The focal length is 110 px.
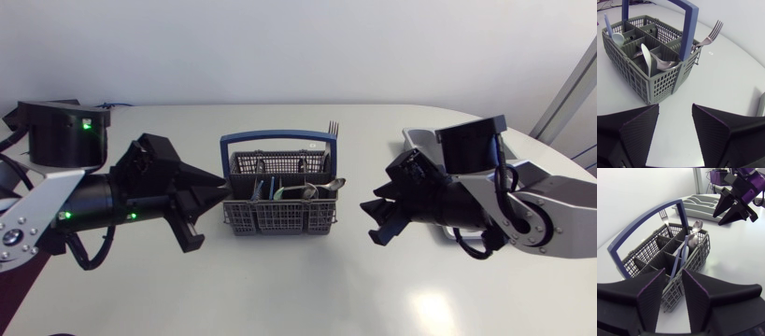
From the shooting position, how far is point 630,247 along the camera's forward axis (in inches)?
18.77

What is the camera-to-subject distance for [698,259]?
269mm

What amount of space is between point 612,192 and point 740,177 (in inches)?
27.12

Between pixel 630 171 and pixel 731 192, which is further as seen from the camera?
pixel 630 171

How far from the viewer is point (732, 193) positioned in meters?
0.233

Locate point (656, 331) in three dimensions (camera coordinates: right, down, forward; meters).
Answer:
(-0.060, 0.209, 0.213)

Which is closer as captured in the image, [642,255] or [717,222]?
[642,255]

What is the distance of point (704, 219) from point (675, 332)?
531 mm

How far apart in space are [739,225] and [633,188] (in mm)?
723

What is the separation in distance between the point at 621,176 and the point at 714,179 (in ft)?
3.866

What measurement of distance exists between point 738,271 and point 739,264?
0.027 metres

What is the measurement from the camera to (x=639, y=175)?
1.932 ft

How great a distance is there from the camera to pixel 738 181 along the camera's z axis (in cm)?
18.1

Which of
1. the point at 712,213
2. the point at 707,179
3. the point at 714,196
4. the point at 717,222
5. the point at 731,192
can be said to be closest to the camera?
the point at 731,192

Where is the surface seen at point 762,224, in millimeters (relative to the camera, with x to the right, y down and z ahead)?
(464, -140, 449)

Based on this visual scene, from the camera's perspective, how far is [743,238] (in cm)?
40.2

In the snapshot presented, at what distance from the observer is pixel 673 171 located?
842 mm

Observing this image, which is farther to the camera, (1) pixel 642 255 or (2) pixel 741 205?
(1) pixel 642 255

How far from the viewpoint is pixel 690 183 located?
3.688 ft

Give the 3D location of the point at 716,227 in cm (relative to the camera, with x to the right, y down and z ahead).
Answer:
(17.5, -11.6, 48.5)

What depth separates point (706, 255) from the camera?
1.063 ft

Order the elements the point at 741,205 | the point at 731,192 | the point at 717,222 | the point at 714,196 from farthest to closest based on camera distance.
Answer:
the point at 714,196
the point at 717,222
the point at 731,192
the point at 741,205

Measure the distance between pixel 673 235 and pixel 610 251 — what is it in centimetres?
24.9
